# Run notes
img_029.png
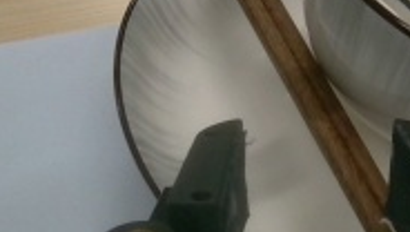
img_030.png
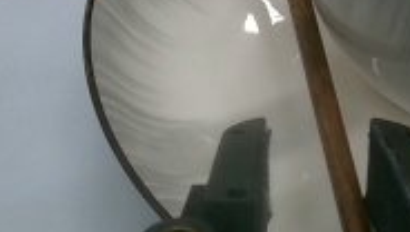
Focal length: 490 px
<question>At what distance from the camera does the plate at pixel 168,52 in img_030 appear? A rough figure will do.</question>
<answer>6 inches</answer>
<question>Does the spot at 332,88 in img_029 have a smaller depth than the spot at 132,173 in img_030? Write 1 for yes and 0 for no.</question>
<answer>0</answer>
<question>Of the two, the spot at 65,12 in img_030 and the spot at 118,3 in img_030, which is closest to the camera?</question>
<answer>the spot at 118,3 in img_030</answer>
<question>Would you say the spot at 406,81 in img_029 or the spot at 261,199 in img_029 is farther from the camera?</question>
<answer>the spot at 261,199 in img_029</answer>
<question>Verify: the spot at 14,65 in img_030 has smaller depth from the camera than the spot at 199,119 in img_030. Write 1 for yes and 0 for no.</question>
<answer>0</answer>
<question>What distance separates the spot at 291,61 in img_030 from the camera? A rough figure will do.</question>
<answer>6 inches</answer>
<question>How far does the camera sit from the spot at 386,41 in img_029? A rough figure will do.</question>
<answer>4 inches</answer>
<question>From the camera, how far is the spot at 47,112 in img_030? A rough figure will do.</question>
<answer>6 inches</answer>
